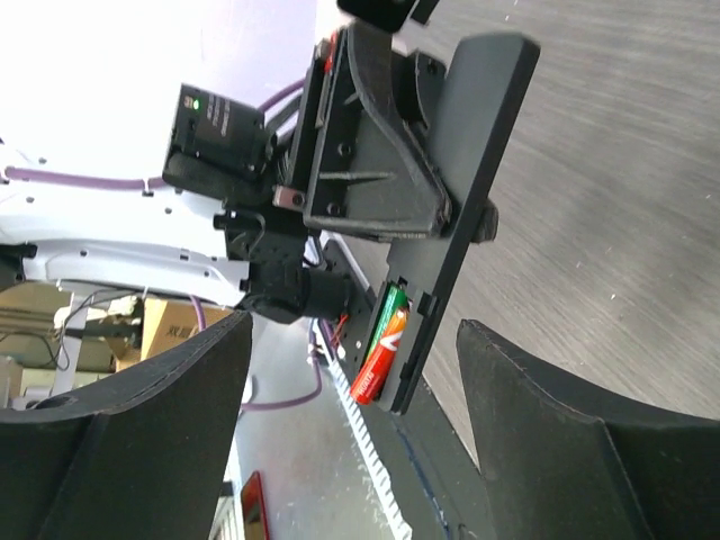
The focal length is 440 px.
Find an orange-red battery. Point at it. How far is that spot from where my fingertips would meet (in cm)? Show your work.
Where the fingertips would meet: pixel (353, 323), depth ≈ 14.9 cm
Orange-red battery: pixel (371, 377), depth ≈ 18.0 cm
Ahead = object depth - fingertip depth = 18.0 - 14.9 = 3.1 cm
Right of the fingertips ≈ 0.7 cm
Down from the fingertips ≈ 2.6 cm
Straight-line distance = √(ahead² + right² + down²) = √(3.1² + 0.7² + 2.6²) = 4.1 cm
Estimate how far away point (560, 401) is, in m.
0.077
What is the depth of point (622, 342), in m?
0.277
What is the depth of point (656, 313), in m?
0.264
